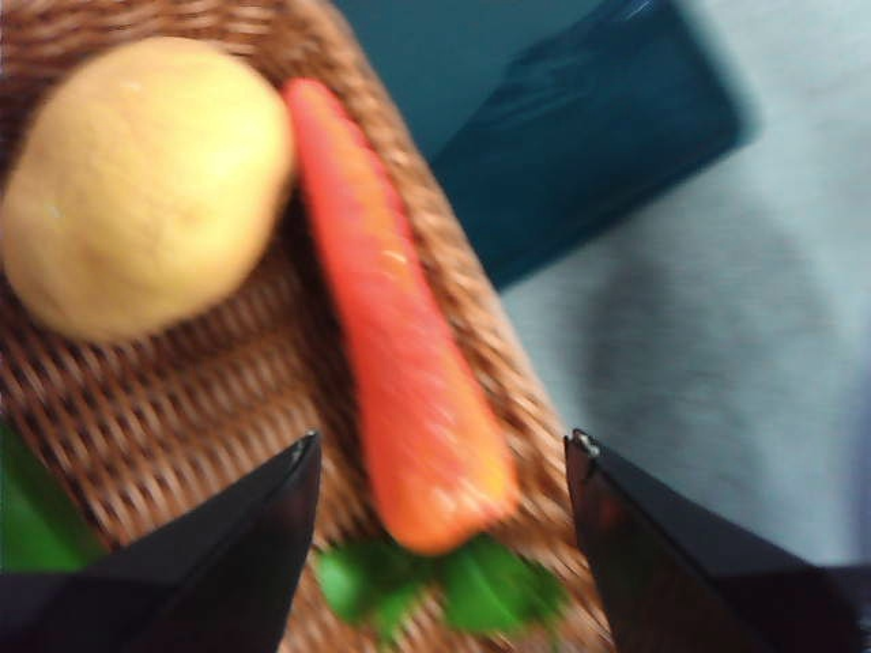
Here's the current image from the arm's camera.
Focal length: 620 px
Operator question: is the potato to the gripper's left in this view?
Yes.

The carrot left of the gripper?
Yes.

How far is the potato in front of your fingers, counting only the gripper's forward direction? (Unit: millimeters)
Around 49 mm forward.

